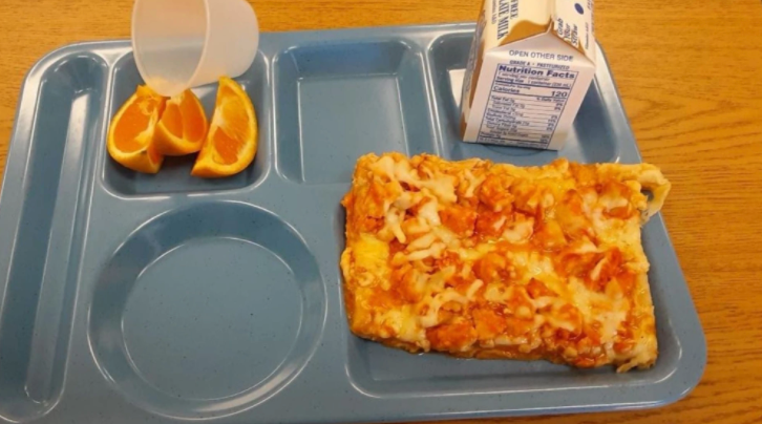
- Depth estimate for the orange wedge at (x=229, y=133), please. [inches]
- 19.9 inches
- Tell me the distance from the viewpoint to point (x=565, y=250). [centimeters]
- 44.1 centimeters
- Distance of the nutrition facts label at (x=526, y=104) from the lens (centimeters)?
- 47.8 centimeters
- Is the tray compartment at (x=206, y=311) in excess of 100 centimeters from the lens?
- No
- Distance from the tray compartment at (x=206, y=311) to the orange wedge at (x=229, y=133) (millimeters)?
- 104 millimeters
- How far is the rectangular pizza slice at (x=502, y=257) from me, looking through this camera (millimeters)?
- 438 millimeters
